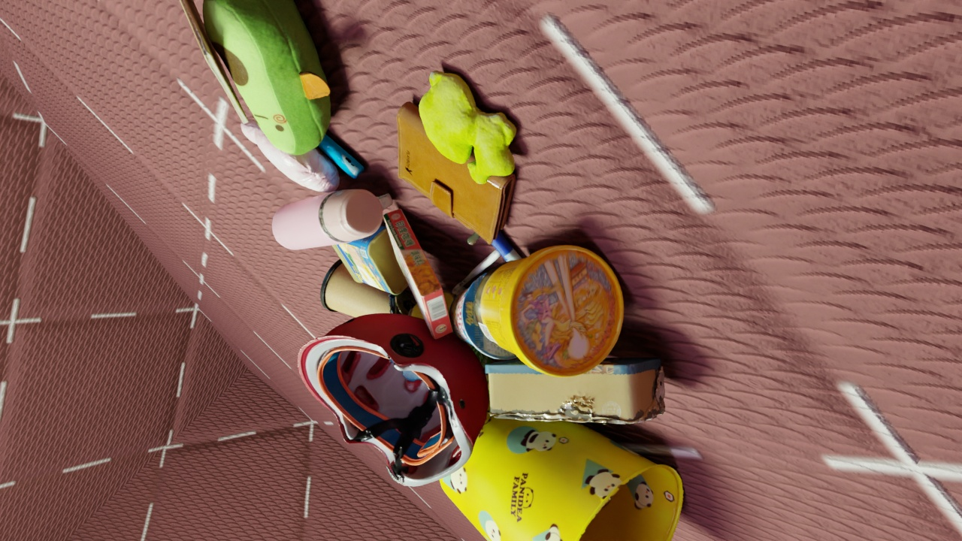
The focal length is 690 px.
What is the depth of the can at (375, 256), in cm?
95.1
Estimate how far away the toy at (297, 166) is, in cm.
87.6
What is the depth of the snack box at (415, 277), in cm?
82.5
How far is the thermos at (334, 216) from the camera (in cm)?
88.3
